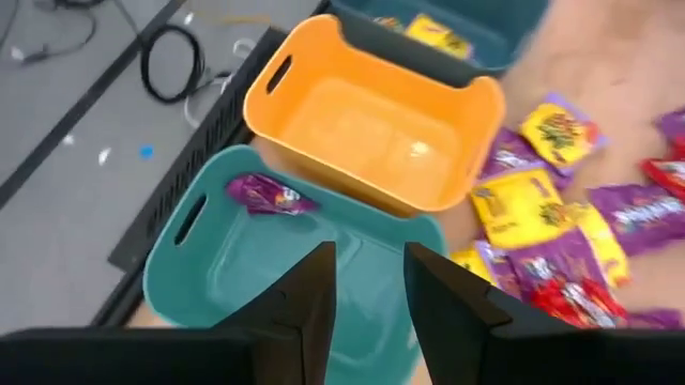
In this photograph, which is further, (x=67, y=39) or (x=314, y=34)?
(x=67, y=39)

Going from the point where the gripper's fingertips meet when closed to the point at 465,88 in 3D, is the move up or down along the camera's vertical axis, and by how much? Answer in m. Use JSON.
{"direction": "up", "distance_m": 0.122}

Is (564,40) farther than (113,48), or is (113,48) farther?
(113,48)

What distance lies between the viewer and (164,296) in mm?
257

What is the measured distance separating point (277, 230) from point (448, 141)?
0.657 ft

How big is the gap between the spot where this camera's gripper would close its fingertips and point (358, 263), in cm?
22.0

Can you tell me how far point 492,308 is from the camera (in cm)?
6.4

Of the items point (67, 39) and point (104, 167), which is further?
point (67, 39)

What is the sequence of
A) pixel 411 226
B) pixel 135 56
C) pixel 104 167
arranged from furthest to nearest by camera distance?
pixel 135 56, pixel 104 167, pixel 411 226

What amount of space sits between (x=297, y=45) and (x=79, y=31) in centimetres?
177.4

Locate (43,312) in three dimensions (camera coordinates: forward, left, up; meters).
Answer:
(1.126, 0.990, -0.383)

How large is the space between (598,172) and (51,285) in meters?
1.52

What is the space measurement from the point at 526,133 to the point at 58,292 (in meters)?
1.45

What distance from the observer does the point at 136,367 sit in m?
0.04

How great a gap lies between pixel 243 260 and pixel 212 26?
1526 millimetres

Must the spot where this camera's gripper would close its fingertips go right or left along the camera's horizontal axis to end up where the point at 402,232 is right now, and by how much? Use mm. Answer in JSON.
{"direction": "right", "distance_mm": 39}

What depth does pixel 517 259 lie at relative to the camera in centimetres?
31.6

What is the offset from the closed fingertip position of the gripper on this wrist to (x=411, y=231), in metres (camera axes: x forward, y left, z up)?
(0.180, -0.045, -0.010)

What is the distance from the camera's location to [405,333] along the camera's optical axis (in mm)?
263

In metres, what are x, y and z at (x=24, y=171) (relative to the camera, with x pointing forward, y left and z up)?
(1.306, 1.222, 0.094)

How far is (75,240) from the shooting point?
47.64 inches

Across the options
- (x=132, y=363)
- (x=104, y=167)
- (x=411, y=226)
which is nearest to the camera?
(x=132, y=363)

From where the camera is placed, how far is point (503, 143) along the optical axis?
0.36 metres

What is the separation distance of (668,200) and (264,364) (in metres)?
0.43

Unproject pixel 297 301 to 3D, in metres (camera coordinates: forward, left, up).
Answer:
(0.067, 0.009, -0.020)

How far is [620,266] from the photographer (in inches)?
12.59

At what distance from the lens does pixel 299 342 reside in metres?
0.06
